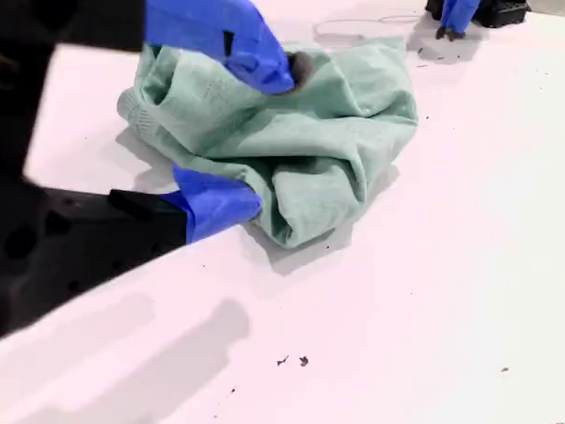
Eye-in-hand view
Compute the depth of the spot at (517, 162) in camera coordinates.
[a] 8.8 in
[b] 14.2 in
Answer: [a] 8.8 in
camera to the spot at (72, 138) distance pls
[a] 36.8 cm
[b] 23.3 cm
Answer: [b] 23.3 cm
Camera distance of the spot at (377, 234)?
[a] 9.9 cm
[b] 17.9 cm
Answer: [b] 17.9 cm
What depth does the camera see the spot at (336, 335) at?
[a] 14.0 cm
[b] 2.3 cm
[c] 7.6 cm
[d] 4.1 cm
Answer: [a] 14.0 cm
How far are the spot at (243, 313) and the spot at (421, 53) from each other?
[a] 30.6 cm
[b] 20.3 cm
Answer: [a] 30.6 cm
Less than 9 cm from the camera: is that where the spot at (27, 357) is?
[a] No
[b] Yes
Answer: [a] No
